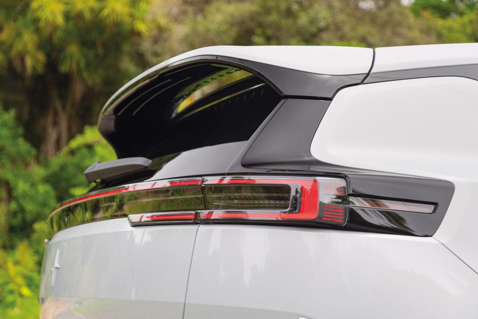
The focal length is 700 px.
Question: How far away does the tinted rear glass at (194, 111) sit from the point where this was shot, in m?
Answer: Around 2.21 meters.

Question: Longest side of the polestar logo badge at (55, 267) — how long, in m?
Answer: Around 0.12 meters.

